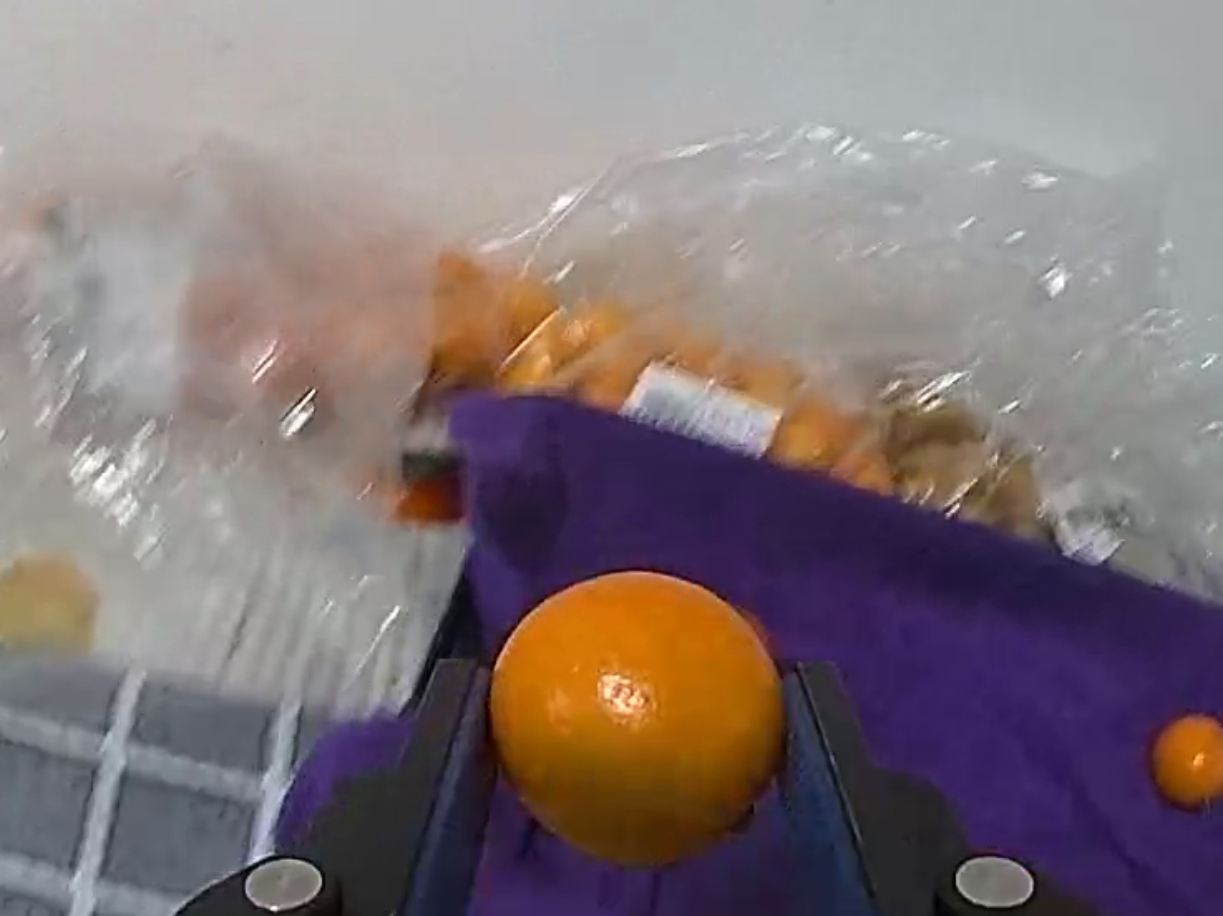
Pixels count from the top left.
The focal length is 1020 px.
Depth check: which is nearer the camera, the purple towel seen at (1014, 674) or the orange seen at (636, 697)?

the orange

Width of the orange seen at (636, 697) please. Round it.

around 3 cm

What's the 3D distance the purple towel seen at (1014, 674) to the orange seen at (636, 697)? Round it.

around 30 cm

